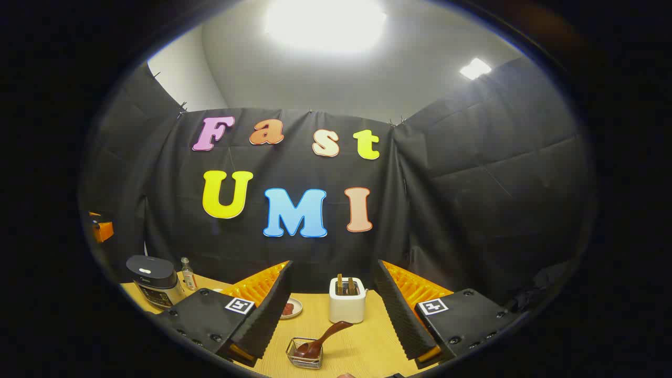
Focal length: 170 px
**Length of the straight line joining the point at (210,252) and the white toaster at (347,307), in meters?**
0.883

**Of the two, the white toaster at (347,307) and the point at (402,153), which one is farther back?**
point at (402,153)

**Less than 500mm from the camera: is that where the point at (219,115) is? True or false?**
False.

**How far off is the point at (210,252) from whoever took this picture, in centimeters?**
76.5

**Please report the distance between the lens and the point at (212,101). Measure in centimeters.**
203.1

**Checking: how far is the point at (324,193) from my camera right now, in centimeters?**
109.0

